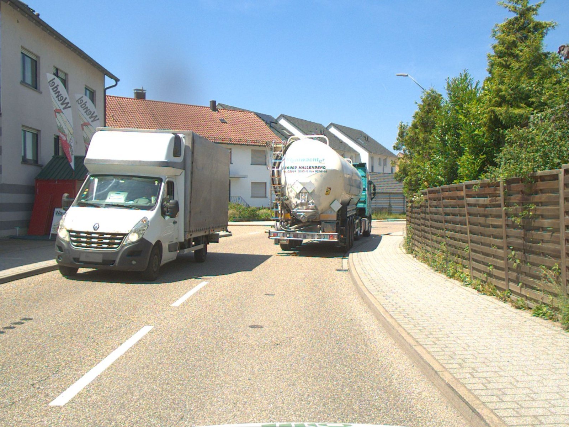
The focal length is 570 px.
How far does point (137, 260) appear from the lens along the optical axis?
1137 cm

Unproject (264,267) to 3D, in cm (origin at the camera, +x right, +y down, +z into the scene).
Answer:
(-52, 137, 1519)

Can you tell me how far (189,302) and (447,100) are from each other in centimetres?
1099

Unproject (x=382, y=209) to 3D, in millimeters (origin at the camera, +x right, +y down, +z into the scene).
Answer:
(10411, -460, 61069)

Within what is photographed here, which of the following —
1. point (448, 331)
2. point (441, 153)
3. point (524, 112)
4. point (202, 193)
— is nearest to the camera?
point (448, 331)

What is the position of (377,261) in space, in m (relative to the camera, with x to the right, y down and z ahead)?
(2.58, 1.27, 15.97)

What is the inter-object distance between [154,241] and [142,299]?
2.43m

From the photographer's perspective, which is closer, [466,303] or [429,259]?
[466,303]

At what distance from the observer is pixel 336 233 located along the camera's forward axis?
18.3 meters

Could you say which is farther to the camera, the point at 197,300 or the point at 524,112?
the point at 524,112

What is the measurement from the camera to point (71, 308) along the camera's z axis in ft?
27.7

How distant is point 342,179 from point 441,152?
3603 mm

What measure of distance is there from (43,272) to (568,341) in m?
9.85

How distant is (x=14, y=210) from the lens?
2017cm

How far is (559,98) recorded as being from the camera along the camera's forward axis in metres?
11.6

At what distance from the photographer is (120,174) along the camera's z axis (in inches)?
504

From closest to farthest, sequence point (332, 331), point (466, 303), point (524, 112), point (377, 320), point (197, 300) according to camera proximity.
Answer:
1. point (332, 331)
2. point (377, 320)
3. point (466, 303)
4. point (197, 300)
5. point (524, 112)

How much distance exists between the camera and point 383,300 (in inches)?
371

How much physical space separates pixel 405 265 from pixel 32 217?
14.5 metres

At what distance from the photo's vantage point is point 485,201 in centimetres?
972

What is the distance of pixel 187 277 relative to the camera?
41.2 feet

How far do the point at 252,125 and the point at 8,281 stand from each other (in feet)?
144

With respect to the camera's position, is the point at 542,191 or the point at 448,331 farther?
the point at 542,191
